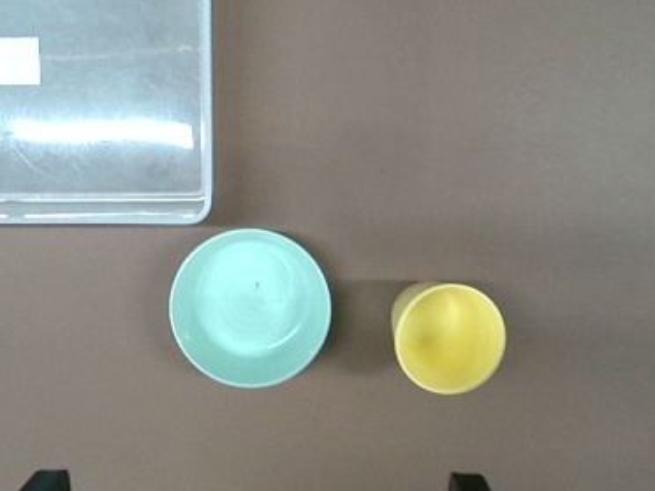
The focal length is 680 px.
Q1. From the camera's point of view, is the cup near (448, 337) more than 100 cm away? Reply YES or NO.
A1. NO

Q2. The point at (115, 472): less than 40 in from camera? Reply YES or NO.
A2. YES

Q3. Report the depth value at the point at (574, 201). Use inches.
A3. 21.7 in

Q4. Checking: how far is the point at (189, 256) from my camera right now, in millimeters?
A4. 499 mm

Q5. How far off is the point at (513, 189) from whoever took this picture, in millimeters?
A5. 549 mm

